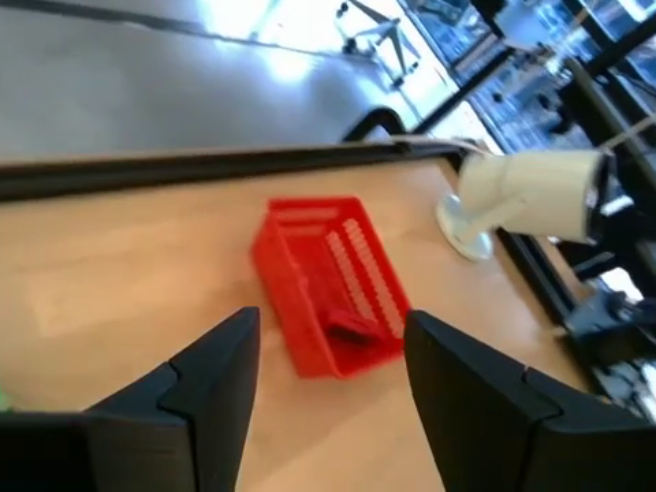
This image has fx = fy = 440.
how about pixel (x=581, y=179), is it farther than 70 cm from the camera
No
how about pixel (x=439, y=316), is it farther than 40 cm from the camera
Yes
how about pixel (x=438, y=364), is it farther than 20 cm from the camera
No
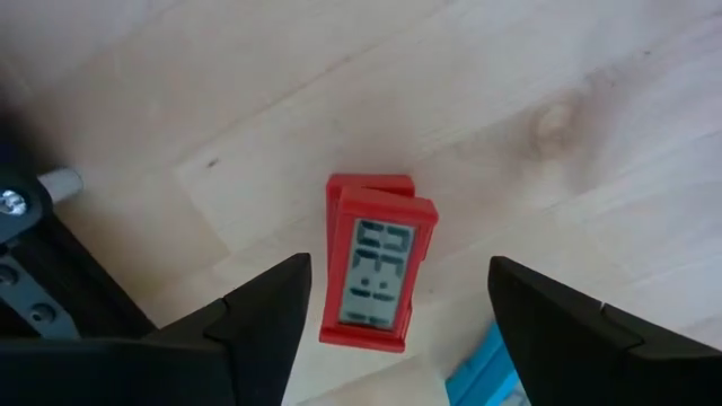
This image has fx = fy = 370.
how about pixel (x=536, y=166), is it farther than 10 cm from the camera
Yes
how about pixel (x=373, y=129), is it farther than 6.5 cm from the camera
Yes
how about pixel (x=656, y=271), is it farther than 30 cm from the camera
No
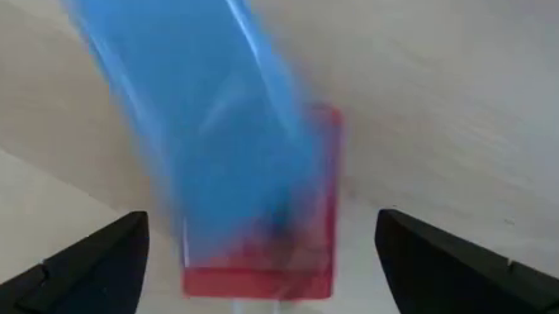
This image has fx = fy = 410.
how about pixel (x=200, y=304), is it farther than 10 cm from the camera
Yes
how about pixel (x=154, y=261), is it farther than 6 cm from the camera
Yes
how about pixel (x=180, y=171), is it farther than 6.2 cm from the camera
Yes
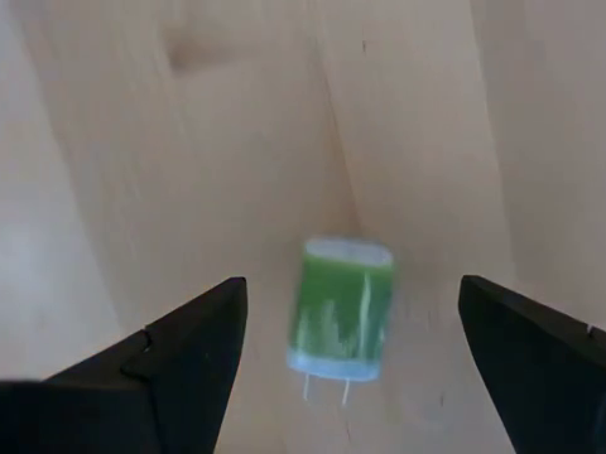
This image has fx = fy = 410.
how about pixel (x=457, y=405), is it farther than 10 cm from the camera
Yes
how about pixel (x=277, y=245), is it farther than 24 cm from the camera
No
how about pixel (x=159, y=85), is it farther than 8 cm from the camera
Yes
